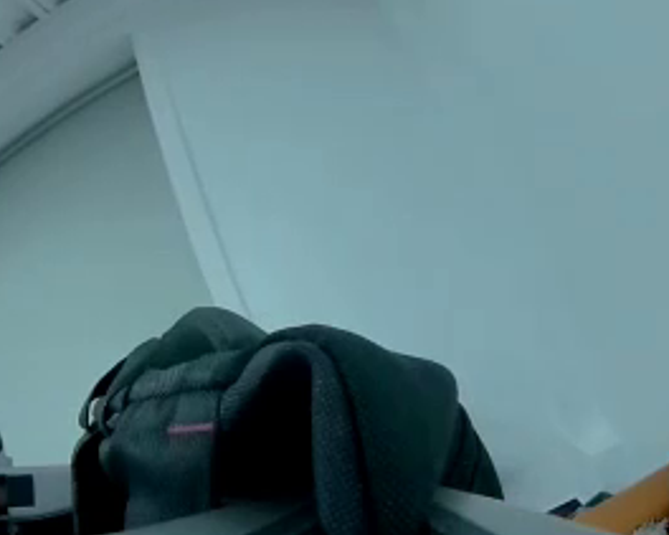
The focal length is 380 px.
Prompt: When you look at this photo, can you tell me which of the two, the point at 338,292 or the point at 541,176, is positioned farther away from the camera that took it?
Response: The point at 338,292

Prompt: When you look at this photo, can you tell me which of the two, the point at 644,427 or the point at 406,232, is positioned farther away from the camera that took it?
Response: The point at 406,232

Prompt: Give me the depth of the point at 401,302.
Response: 1.27 m

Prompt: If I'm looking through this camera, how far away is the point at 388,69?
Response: 1.34 m

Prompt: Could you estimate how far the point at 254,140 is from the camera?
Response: 1.38 m

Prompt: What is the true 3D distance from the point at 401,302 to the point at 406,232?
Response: 0.24 m

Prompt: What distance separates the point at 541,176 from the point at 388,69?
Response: 0.73 m

